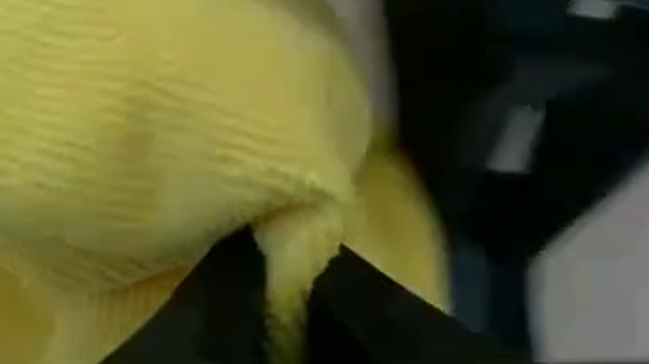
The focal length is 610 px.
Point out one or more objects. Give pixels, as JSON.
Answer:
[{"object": "cloth", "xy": [30, 70]}]

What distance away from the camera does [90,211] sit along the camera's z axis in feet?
0.276

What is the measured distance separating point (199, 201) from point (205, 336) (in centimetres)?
2.7

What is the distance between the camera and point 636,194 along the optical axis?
0.265 metres

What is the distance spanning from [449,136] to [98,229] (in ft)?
0.301

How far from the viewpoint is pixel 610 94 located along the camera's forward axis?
0.550ft

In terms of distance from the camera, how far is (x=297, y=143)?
0.297 feet

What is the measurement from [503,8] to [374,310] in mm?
77

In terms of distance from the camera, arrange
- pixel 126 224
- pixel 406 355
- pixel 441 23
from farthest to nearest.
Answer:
pixel 441 23 > pixel 126 224 > pixel 406 355

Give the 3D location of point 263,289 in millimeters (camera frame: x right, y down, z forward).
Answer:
(-8, 14, 77)

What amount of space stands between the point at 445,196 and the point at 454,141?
16 millimetres

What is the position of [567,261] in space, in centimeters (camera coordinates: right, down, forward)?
(8.5, 2.8, 23.7)

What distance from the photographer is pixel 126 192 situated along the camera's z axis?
85 millimetres

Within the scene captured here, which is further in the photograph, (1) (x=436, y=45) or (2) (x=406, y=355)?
(1) (x=436, y=45)

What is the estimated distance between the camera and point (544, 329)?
0.732 ft

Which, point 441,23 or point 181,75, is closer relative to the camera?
point 181,75

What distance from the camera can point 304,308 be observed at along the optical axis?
0.082 metres

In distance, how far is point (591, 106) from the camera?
0.171 metres
